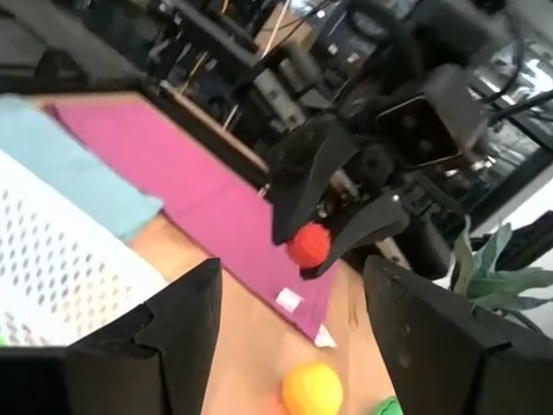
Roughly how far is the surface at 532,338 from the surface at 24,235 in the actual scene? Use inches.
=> 10.6 in
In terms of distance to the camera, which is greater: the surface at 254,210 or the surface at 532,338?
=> the surface at 254,210
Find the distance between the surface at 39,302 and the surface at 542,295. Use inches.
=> 26.6 in
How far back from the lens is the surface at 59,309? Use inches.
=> 9.7 in
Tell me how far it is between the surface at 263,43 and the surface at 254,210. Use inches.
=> 26.7 in
